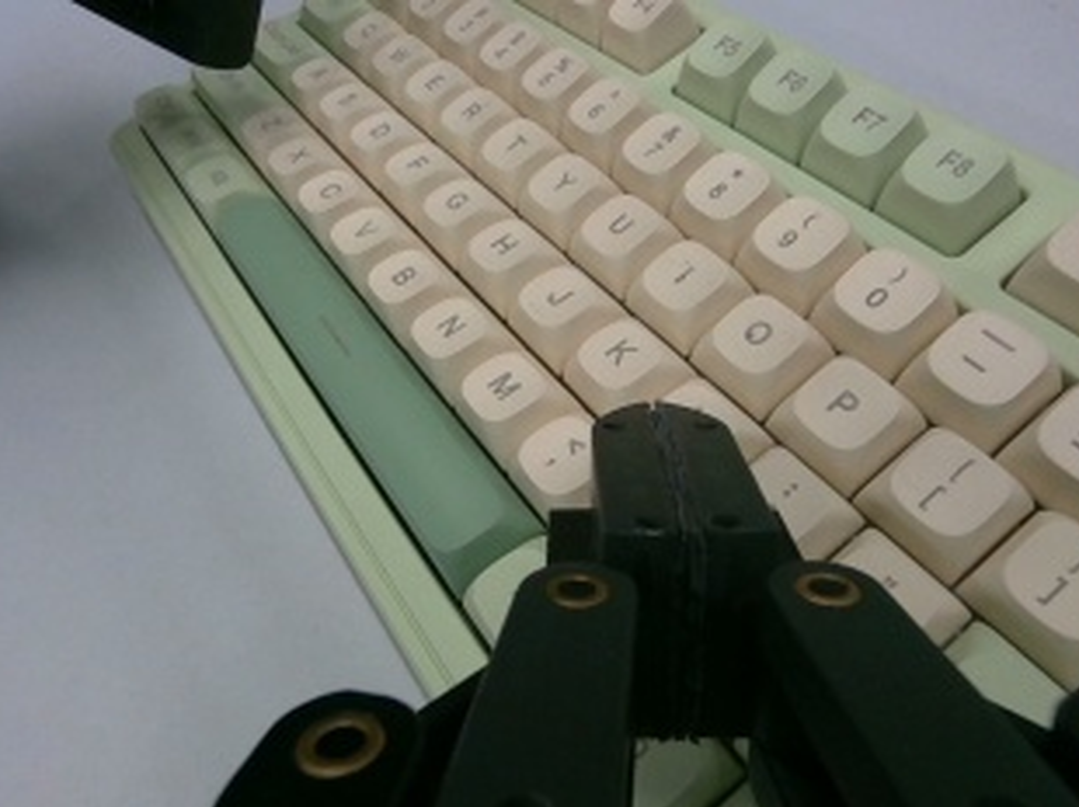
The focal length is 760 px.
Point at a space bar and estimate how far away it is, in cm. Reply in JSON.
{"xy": [461, 513], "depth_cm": 12.2}
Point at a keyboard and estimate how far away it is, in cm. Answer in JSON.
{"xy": [534, 213], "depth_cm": 15.8}
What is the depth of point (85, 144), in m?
0.264
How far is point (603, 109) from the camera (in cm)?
16.3
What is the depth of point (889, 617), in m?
0.064
